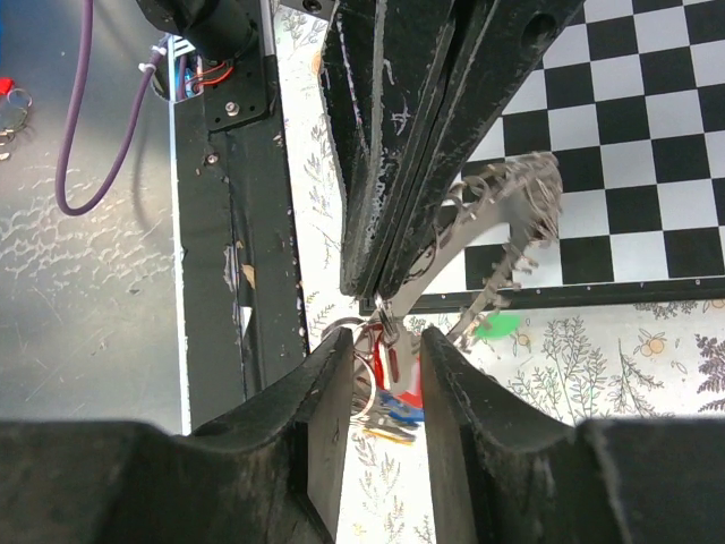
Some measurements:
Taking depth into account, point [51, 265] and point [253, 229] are 0.25 metres apart.
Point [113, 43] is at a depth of 0.59 metres.
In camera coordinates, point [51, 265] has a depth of 0.55 metres.
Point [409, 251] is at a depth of 0.13 metres.
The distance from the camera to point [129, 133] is 0.54 metres.
